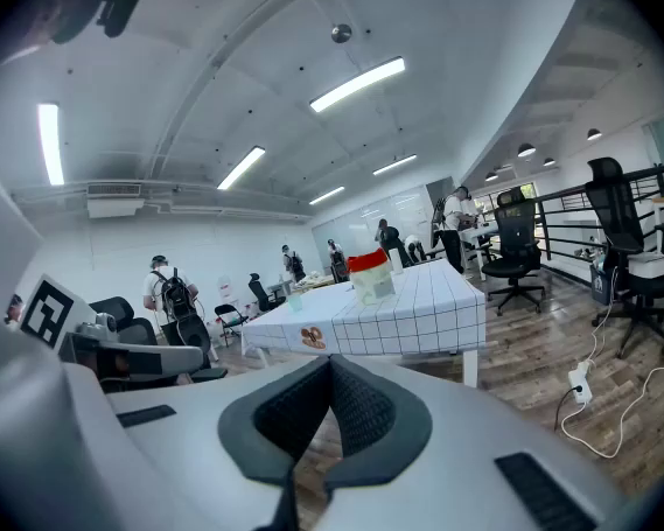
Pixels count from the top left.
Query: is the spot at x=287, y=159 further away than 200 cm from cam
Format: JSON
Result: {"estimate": true}
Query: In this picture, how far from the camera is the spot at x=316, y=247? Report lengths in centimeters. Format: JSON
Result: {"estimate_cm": 703}
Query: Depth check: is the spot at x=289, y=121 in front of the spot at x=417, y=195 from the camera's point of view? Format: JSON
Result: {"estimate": true}
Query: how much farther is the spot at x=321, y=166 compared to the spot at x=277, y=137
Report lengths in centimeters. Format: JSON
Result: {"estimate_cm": 181}
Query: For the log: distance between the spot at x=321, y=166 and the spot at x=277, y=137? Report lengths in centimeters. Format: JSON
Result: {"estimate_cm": 202}
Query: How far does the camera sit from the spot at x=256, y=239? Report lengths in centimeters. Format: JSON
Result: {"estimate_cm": 480}
